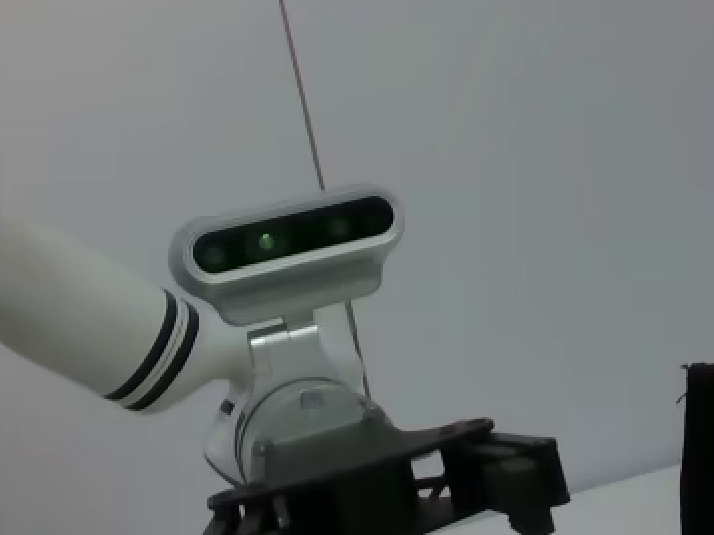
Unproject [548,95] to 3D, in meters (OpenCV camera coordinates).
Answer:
(0.151, -0.137, 0.950)

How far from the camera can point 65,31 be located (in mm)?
890

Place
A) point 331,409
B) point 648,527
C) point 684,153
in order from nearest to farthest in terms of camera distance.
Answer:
point 331,409, point 648,527, point 684,153

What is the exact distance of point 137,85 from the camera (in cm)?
89.9

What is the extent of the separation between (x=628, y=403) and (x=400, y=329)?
19.9cm

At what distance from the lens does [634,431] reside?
97.1 centimetres

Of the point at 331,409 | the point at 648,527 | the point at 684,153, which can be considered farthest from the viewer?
the point at 684,153

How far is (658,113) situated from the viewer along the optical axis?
965 millimetres

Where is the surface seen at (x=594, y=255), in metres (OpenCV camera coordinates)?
(0.190, -0.010, 0.961)

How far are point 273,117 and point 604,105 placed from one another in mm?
264

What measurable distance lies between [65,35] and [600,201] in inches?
16.69

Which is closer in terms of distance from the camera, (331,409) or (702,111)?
(331,409)

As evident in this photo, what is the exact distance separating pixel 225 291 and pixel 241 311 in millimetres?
16

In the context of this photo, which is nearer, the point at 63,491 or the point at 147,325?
the point at 147,325

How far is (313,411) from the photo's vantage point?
0.546 meters

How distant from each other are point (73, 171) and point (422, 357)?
0.963 ft

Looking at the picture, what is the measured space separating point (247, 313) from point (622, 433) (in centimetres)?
52.0

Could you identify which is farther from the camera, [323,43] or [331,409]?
[323,43]

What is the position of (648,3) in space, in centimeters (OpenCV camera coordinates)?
(23.4, -21.3, 95.9)

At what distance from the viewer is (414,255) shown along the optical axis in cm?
93.8

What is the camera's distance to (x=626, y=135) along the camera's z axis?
3.154 feet

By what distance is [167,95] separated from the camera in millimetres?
903

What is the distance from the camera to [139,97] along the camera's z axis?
35.42 inches
